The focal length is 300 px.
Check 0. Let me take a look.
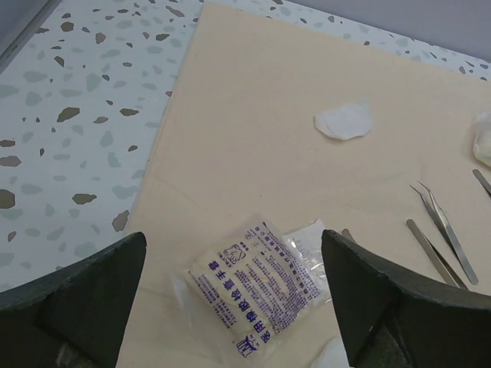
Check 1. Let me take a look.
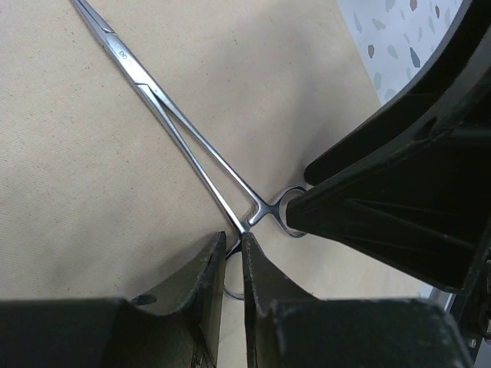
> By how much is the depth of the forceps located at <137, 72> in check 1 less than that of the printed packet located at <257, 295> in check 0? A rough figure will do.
10 cm
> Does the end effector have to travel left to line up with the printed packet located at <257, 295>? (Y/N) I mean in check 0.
N
